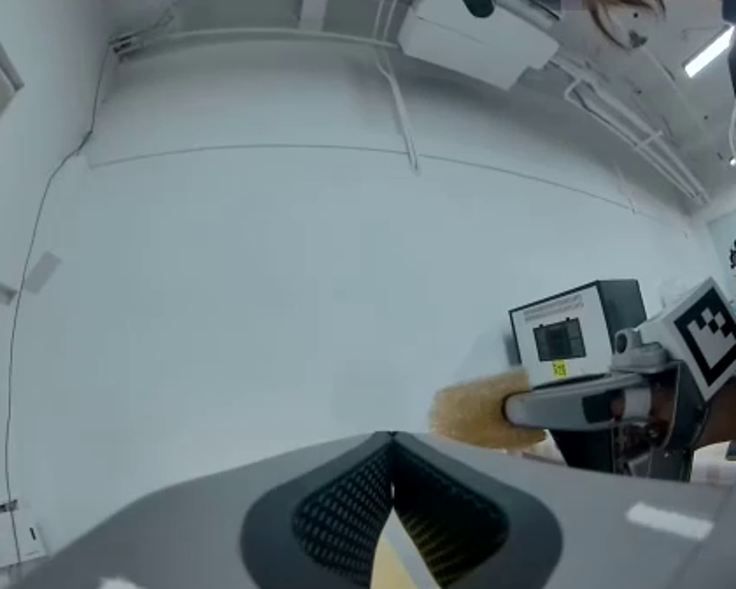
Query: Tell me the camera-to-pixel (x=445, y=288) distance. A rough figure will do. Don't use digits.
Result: one thousand one hundred millimetres
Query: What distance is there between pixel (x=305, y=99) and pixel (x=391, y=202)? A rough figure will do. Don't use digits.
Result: seven hundred eighty-six millimetres
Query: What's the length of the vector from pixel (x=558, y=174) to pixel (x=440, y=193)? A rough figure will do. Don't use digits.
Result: one thousand one hundred forty millimetres
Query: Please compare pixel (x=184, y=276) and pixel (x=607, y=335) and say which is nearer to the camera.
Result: pixel (x=607, y=335)
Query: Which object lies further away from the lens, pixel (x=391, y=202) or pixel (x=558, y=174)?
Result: pixel (x=558, y=174)
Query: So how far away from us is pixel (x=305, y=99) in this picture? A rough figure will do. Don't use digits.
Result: one thousand two hundred thirty-six millimetres
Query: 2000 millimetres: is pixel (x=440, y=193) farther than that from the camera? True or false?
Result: false
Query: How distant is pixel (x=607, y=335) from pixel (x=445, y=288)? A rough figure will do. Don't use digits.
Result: six hundred forty millimetres
